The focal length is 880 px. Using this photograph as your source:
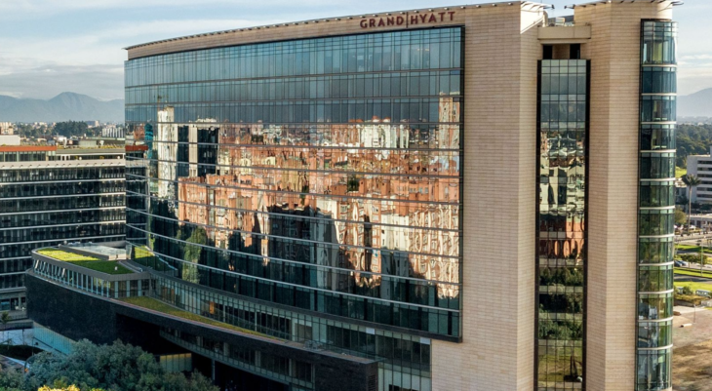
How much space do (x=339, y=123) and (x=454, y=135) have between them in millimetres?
12405

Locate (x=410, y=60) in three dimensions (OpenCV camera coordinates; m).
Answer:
(4.44, -11.03, 72.12)

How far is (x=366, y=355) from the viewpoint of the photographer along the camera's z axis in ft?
253

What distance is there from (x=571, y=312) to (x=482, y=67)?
68.1 ft

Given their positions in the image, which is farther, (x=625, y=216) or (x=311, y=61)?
(x=311, y=61)

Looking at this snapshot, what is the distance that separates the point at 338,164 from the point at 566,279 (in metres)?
22.3

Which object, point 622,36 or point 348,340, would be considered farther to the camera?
point 348,340

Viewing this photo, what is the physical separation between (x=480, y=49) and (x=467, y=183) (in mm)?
10568

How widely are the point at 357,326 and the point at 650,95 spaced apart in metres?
31.3

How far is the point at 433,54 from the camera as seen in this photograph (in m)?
70.4

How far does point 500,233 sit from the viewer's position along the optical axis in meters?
68.2

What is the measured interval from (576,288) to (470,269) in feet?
28.1

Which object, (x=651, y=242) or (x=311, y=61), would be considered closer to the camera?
(x=651, y=242)

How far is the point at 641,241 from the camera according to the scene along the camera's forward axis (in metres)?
67.7

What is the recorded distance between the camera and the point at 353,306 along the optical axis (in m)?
78.1

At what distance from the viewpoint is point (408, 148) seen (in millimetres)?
73062

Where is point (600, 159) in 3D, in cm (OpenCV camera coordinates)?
(1874, -277, 6750)

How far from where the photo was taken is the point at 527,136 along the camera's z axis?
67750mm

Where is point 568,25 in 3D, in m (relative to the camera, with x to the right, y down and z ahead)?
(16.34, -13.07, 67.81)

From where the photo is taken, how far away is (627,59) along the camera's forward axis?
6588 centimetres

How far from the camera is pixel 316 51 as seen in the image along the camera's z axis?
79.2m
